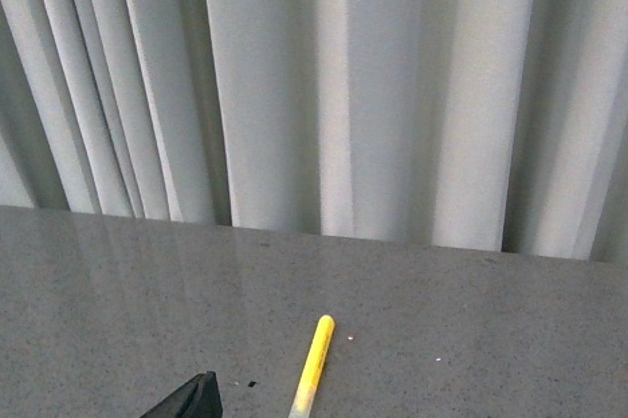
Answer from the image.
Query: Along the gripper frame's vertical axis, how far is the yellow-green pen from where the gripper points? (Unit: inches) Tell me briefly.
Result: 8.9 in down relative to the gripper axis.
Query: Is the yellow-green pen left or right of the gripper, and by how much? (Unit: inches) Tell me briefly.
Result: It's 2.9 in left.
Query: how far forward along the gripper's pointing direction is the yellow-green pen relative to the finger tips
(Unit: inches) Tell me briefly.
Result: It's 9.3 in.
